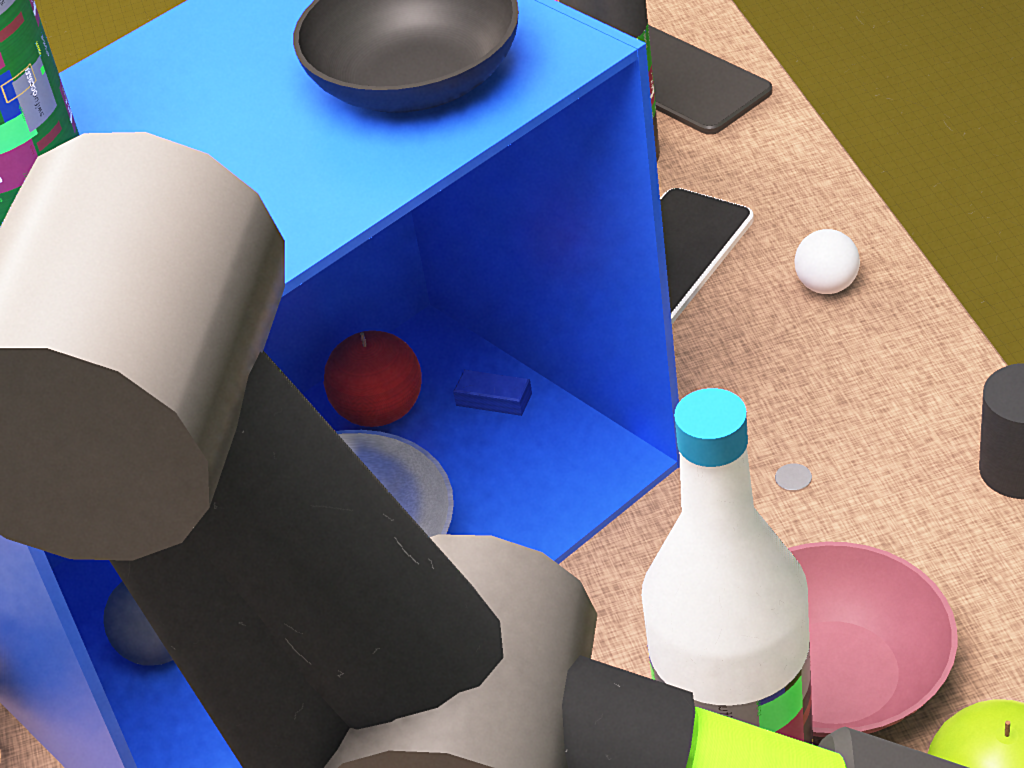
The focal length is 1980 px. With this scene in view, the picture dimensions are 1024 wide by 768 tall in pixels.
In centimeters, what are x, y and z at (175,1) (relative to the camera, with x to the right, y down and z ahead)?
(-52.2, -59.3, 307.5)

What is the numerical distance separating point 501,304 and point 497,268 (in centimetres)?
3.2

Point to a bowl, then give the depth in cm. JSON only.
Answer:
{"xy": [403, 49], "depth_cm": 103.3}

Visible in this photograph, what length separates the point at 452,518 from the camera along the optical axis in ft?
3.98

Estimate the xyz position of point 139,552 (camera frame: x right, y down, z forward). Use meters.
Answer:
(-0.100, 0.045, 0.531)

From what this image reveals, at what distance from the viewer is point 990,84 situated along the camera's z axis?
2663mm

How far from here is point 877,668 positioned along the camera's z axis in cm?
109.3

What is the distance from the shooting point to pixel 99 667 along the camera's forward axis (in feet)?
3.81

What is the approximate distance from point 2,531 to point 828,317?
853 millimetres

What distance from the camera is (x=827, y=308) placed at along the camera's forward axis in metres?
1.31

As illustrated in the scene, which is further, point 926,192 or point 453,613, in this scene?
point 926,192

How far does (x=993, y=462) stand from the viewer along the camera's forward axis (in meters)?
1.17

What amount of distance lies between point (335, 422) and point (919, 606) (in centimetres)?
40.2

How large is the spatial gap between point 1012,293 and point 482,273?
4.093 ft

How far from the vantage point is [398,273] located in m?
1.32

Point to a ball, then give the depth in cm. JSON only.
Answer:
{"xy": [827, 261], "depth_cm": 129.5}

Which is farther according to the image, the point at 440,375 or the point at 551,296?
the point at 440,375

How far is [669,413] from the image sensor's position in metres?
1.20

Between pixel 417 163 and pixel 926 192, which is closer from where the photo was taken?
pixel 417 163
